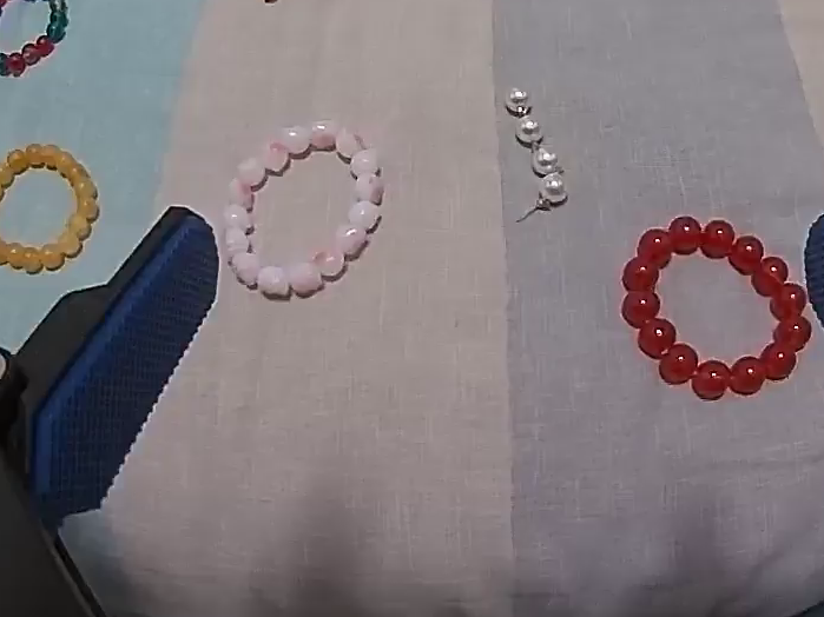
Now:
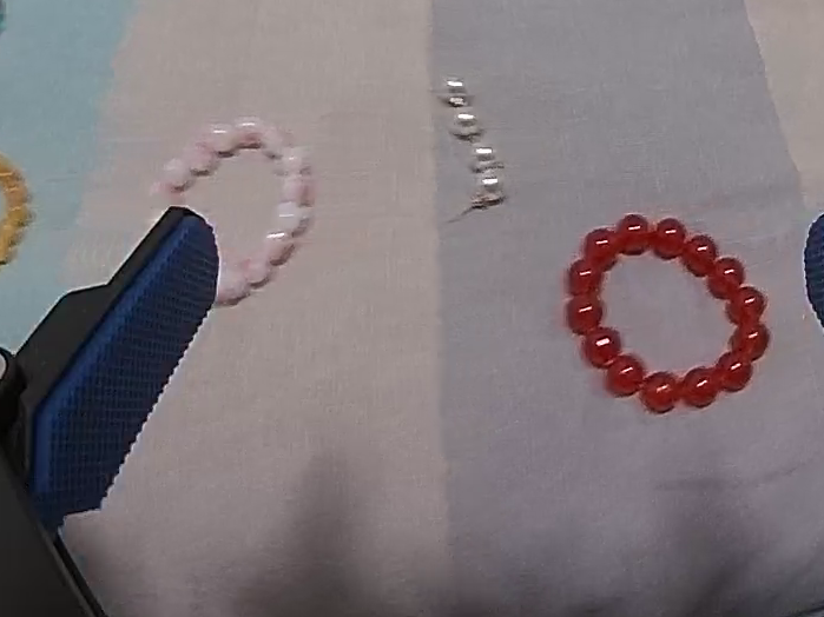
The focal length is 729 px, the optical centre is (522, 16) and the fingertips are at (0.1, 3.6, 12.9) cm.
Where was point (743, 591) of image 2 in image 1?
[790, 567]
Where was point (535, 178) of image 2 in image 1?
[594, 182]
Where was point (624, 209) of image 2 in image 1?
[676, 211]
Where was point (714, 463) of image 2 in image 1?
[763, 446]
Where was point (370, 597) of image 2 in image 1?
[431, 579]
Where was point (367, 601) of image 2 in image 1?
[427, 582]
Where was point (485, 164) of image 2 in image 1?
[547, 168]
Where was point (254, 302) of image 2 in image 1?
[328, 293]
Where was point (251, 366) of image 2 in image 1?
[321, 355]
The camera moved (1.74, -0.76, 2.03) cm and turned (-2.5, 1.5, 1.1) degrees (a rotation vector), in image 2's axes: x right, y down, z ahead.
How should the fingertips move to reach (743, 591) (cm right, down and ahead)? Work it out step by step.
Same point in image 1: (790, 567)
Lens distortion: too large to triangulate
Depth ~ 17.2 cm
Right of the camera ~ 7.1 cm
Down from the camera ~ 18.6 cm
Offset = (right, down, depth) - fingertips = (7.1, 18.6, 17.2) - (0.1, 3.6, 12.9) = (7.0, 15.0, 4.3) cm
Between the fingers? no
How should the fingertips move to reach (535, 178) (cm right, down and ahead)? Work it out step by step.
Same point in image 1: (594, 182)
Lens distortion: small
Without the rotation = (594, 182) rotated by (2.5, -1.5, -1.1) degrees = (577, 147)
Shift in x = 577 - 535 = 42 px
Pixels from centre = 577 - 522 = 55 px
Depth = (focal length * move right - pixels from centre * move ahead) / shift = (729 * 1.74 - 55 * 2.03) / 42 = (1268.46 - 111.65) / 42 = 1156.81 / 42 = 27.5 cm
Right of the camera ~ 0.5 cm
Down from the camera ~ 6.3 cm
Offset = (right, down, depth) - fingertips = (0.5, 6.3, 27.5) - (0.1, 3.6, 12.9) = (0.4, 2.7, 14.6) cm
Between the fingers? no
